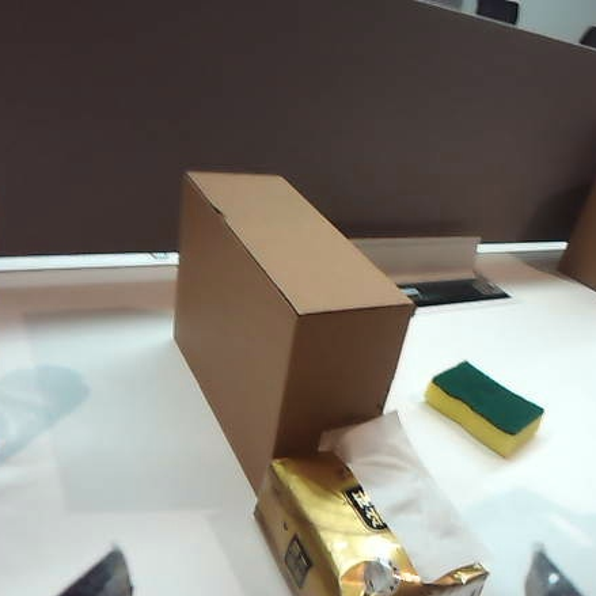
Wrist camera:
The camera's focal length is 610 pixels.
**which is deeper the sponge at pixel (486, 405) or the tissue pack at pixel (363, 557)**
The sponge

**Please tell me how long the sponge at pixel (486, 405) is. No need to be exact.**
11 centimeters

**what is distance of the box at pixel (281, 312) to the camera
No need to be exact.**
40 centimeters

